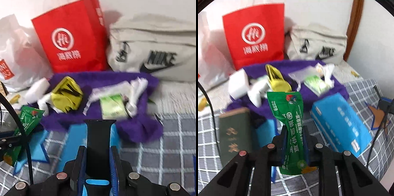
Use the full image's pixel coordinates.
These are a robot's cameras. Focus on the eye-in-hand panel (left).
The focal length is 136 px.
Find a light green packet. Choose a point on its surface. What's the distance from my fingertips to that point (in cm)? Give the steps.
Where the fingertips would meet: at (99, 153), depth ~ 12.9 cm
Light green packet: at (113, 106), depth ~ 30.3 cm
Forward = object depth - fingertip depth = 30.3 - 12.9 = 17.4 cm
Right of the fingertips ~ 3.3 cm
Down from the fingertips ~ -5.6 cm
Distance = sqrt(forward**2 + right**2 + down**2) = sqrt(17.4**2 + 3.3**2 + (-5.6)**2) = 18.6 cm
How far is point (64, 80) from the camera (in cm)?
37.0
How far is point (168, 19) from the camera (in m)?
0.310
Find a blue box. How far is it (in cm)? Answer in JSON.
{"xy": [77, 139], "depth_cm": 23.0}
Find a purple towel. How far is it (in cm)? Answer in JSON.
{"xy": [139, 124], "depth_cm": 24.7}
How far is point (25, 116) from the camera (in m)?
0.235
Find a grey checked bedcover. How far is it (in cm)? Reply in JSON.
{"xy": [194, 137], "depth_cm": 22.8}
